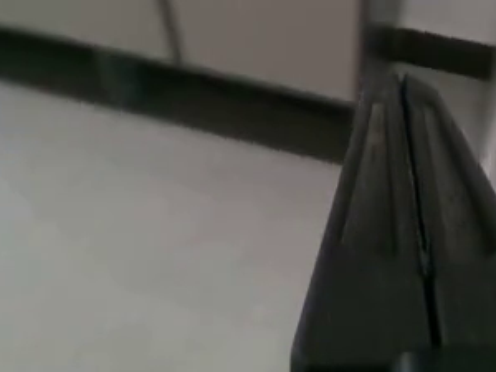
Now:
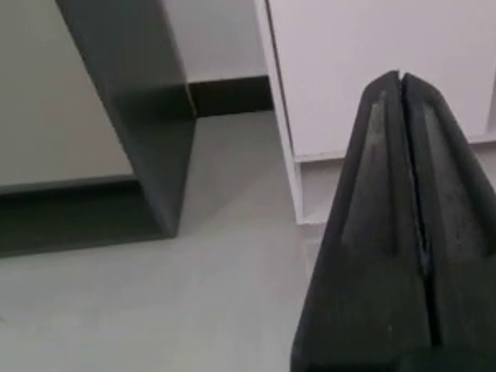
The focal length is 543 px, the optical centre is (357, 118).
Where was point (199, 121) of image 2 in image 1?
[397, 64]
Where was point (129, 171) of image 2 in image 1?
[350, 99]
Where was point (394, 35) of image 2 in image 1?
out of view
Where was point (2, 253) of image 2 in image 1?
[211, 130]
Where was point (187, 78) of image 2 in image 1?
[400, 22]
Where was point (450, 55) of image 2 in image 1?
out of view
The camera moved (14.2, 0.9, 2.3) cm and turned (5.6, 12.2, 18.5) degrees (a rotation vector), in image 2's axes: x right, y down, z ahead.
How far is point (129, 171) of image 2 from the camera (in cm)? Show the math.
In image 1: (350, 99)
Lens distortion: small
With the camera's turn undone = (350, 99) rotated by (-5.6, -12.2, -18.5) degrees = (237, 174)
Disparity in x = 237 − 129 = 108 px
Pixels from centre = 237 − 357 = -120 px
Depth = (focal length × move right − pixels from centre × move ahead) ÷ disparity = (543 × 14.2 − (-120) × 2.3) ÷ 108 = (7710.6 − (-276)) ÷ 108 = 7986.6 ÷ 108 = 74.0 cm
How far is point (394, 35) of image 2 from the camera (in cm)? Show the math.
In image 1: out of view, so can't triangulate
Estimated depth ≈ 64.4 cm
